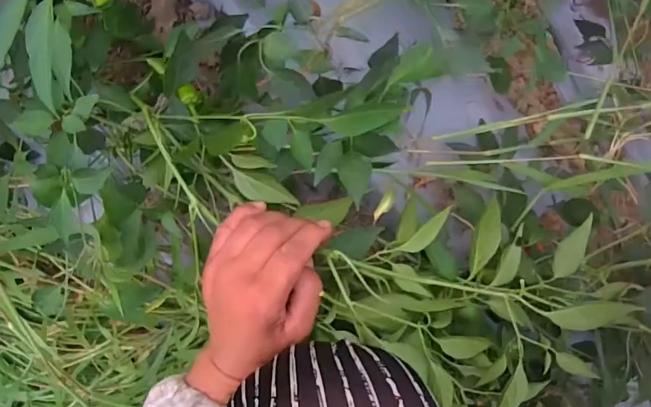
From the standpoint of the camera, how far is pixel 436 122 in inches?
19.71

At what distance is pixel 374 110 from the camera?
32.0 centimetres

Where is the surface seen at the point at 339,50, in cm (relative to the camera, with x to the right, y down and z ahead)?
(0.9, -16.8, 48.5)

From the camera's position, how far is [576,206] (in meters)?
0.433

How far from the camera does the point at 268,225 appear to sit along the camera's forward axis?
0.322 m

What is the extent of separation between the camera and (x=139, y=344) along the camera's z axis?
47.3 centimetres

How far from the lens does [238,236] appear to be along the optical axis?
1.061ft

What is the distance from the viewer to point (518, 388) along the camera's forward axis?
31.1cm

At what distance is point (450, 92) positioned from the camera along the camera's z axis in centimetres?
49.1

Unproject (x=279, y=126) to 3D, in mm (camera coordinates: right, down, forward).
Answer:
(-36, -60, 349)

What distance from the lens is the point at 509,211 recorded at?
0.464m

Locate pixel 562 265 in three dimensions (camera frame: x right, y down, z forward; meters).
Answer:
(0.219, 0.053, 0.382)
